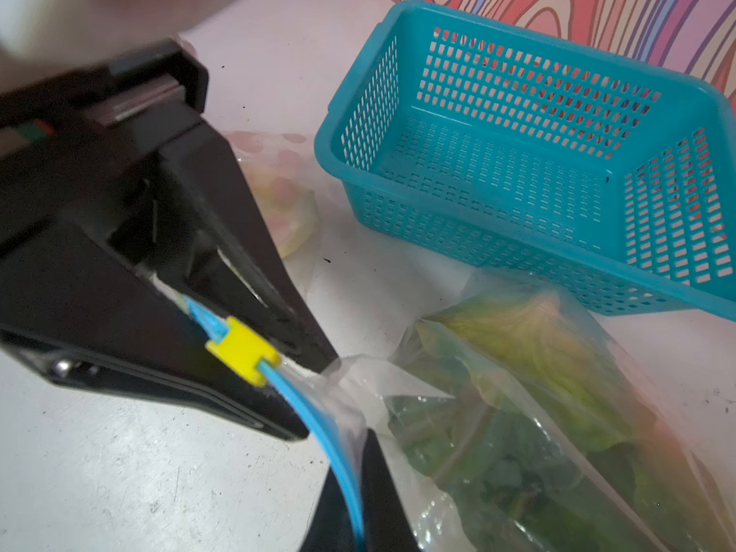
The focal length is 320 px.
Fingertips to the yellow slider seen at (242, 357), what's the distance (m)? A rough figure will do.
Around 0.04 m.
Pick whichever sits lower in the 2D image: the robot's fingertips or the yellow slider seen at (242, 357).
The robot's fingertips.
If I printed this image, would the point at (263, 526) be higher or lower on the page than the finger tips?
Lower.
